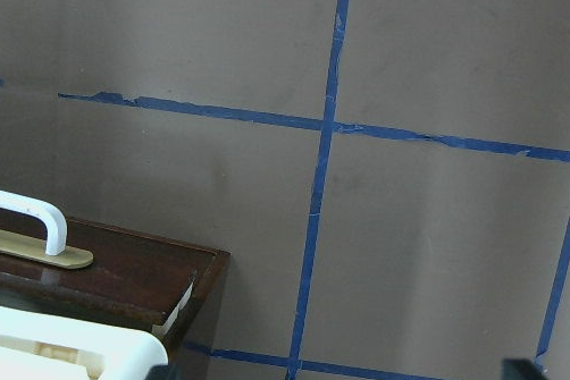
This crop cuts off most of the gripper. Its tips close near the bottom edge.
[request] What left-right shift would put the TCP in line with the white handle at (43, 211)?
[reply] Left: 0.175 metres.
[request] 0.1 metres forward along the gripper axis — would that still leave it short of the white handle at (43, 211)? Write 1 for yes and 0 for no.
[reply] 1
